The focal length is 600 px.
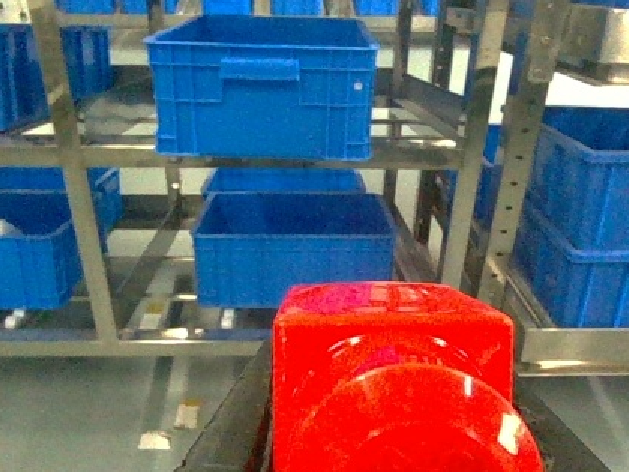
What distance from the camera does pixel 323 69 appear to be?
813 millimetres

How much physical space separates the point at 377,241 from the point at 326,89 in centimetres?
46.9

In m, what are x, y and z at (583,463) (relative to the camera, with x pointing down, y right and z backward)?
(0.027, 0.031, -0.070)

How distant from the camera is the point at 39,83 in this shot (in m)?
1.109

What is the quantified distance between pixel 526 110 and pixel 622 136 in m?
0.480

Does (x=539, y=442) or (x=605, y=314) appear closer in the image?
(x=539, y=442)

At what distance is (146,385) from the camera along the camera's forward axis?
1.461 metres

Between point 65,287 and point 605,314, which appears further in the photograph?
point 65,287

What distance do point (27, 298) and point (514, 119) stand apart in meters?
1.017

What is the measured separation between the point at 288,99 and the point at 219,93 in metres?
0.095

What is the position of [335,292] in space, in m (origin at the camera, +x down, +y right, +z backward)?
(0.008, 0.003, -0.088)

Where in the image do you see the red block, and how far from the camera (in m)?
[406, 441], 0.064 m

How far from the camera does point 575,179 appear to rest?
1.018 metres

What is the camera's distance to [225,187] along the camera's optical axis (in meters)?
1.692

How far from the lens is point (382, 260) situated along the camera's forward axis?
1.248 metres

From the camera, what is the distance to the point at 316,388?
72 mm

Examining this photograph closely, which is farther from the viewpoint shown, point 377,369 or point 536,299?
point 536,299

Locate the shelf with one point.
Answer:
(54,108)

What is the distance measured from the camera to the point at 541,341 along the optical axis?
3.568ft
